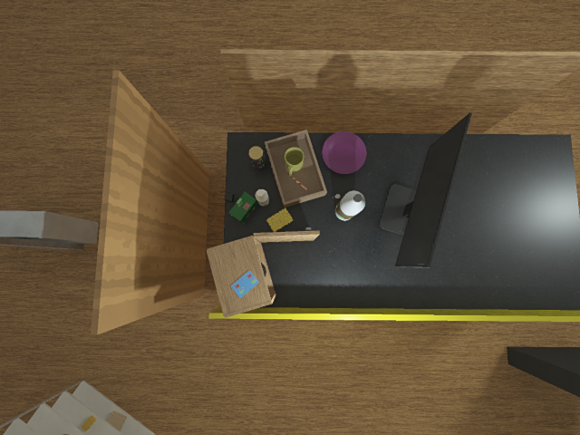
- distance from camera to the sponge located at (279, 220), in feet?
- 5.0 ft
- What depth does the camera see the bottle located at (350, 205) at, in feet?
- 4.2 ft
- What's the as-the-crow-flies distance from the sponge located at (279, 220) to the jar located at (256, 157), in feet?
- 1.0 ft
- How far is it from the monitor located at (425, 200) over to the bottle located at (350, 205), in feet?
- 0.9 ft
